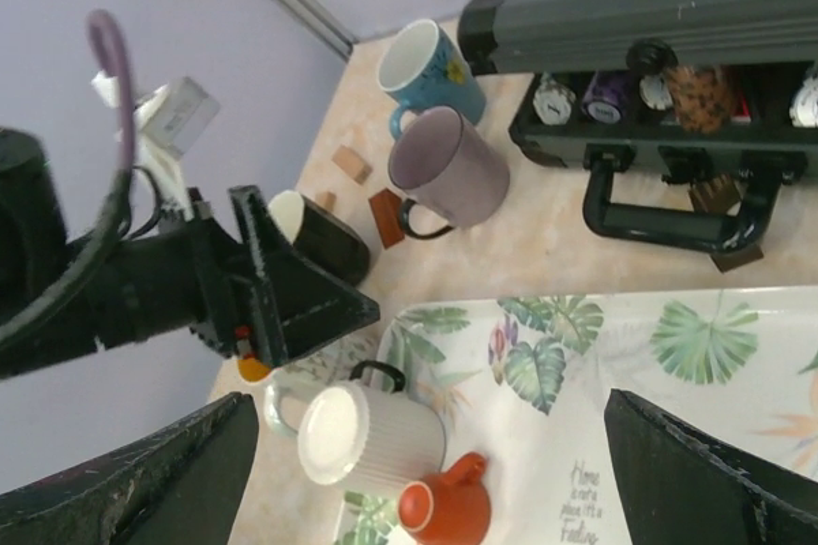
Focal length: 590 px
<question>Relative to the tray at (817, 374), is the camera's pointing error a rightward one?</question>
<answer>no</answer>
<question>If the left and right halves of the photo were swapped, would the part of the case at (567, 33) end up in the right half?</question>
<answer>no</answer>
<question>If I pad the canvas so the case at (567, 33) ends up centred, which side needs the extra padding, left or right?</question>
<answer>right</answer>
